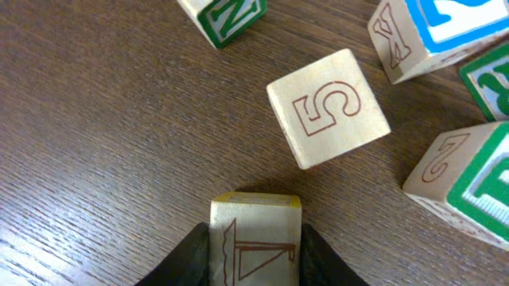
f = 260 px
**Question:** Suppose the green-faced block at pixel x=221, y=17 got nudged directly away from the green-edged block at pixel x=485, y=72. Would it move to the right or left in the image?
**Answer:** left

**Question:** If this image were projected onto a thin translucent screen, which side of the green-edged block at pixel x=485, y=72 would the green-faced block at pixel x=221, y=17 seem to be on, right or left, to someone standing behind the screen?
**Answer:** right

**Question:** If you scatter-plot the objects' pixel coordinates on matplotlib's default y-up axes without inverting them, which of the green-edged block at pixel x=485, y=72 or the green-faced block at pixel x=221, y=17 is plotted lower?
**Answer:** the green-faced block

